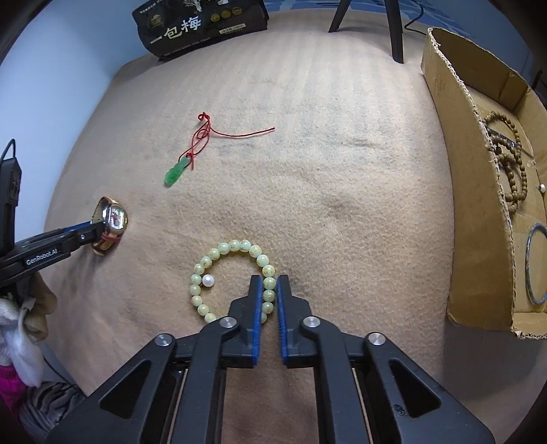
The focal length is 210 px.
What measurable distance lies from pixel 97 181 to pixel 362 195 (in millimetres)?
324

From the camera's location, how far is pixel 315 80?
16.6 centimetres

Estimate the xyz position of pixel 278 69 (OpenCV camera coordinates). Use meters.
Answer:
(0.010, -0.173, 0.184)

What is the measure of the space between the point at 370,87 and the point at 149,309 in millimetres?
277

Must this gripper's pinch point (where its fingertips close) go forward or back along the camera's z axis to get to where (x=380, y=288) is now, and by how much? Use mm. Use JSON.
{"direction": "back", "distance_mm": 23}

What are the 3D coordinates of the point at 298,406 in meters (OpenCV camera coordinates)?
(0.019, 0.115, 0.097)

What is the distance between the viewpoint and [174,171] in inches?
6.76

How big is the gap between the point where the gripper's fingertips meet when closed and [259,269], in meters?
0.012

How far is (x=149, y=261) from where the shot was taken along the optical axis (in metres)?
0.155

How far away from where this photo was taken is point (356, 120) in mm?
141

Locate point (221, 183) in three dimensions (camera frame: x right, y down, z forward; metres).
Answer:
(-0.036, -0.033, 0.155)

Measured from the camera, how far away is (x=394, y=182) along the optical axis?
12.0cm

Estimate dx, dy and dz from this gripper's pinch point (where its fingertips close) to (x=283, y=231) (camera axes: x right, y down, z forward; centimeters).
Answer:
(0.8, -3.4, 0.2)

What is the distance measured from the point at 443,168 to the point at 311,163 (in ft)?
0.340

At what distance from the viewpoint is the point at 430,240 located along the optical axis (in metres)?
0.104

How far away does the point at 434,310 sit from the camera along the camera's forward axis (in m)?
0.092

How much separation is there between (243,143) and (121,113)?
11.74 inches

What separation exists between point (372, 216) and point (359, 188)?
2.0 cm

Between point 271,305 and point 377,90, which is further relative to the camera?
point 377,90

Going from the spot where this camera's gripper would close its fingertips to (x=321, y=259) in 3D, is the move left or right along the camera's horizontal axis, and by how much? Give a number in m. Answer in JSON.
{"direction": "right", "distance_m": 0.029}

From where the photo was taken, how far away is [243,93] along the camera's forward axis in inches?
7.20

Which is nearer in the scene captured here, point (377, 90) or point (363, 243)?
point (363, 243)

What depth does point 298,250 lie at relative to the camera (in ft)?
0.412

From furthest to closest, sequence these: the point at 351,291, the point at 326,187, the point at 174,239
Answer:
the point at 174,239, the point at 326,187, the point at 351,291

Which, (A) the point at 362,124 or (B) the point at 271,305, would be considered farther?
(A) the point at 362,124

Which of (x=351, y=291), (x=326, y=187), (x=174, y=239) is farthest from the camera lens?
(x=174, y=239)

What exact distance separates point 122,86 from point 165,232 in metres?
0.470
